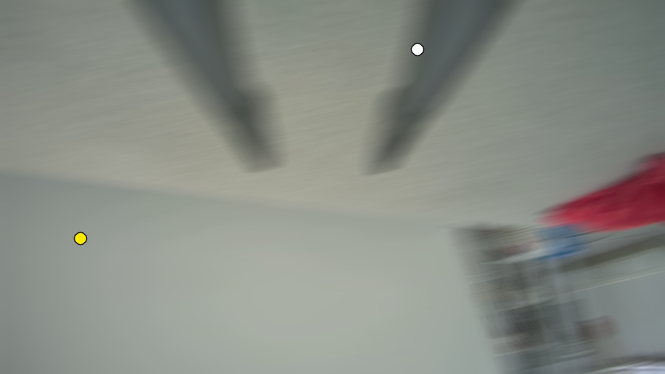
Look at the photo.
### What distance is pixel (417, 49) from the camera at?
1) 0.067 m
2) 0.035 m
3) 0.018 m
1

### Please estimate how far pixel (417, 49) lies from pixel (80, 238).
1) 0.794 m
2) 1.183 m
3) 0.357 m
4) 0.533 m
4

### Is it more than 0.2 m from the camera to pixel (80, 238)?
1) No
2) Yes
2

